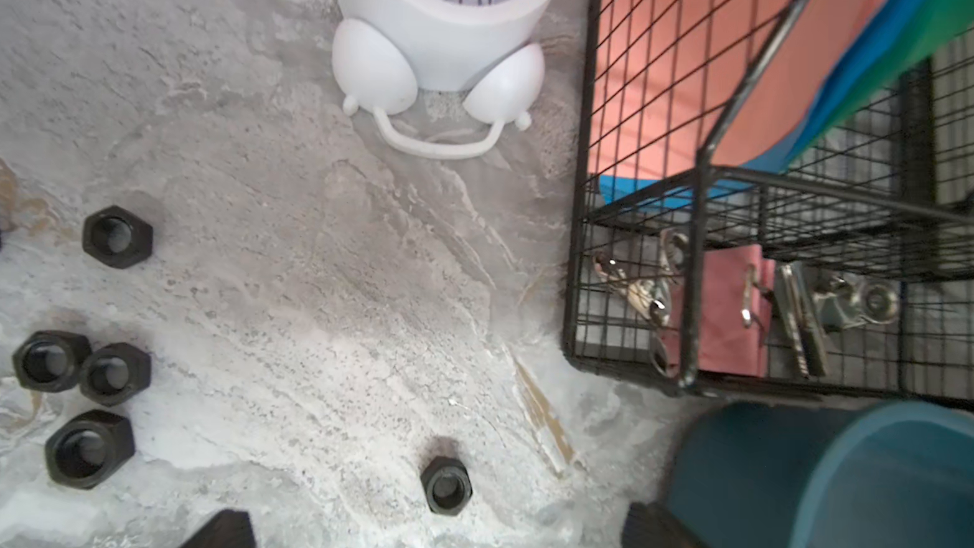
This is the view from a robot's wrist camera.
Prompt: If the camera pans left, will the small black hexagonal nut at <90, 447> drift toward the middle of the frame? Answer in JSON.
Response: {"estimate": "yes"}

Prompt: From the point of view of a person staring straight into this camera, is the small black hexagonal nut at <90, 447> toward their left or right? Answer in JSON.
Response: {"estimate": "right"}

